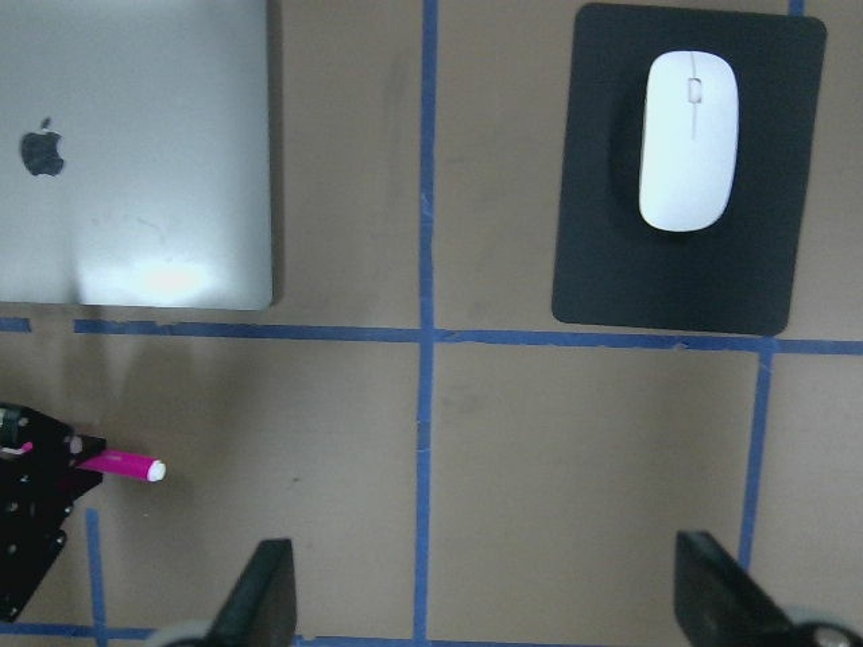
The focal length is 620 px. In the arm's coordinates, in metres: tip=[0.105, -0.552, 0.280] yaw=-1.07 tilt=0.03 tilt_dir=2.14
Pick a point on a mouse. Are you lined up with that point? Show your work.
Mouse: at (691, 101)
Spot straight below the gripper: (463, 368)
Offset right in the picture ~ 0.144 m
Offset up in the picture ~ 0.171 m
Picture right, in the arm's axes = (cos(yaw), sin(yaw)) = (cos(-1.07), sin(-1.07)) = (0.480, -0.877)
Picture up, in the arm's axes = (-sin(yaw), cos(yaw)) = (0.877, 0.480)
Move = offset right * picture right + offset up * picture up = 0.144 * (0.480, -0.877) + 0.171 * (0.877, 0.480) = (0.219, -0.044) m
Target = tip + move = (0.105, -0.552) + (0.219, -0.044) = (0.324, -0.596) m
Distance to move = sqrt(0.219**2 + (-0.044)**2) = 0.223 m
Lined up (within 0.02 m)? 0.223 >= 0.02, so no
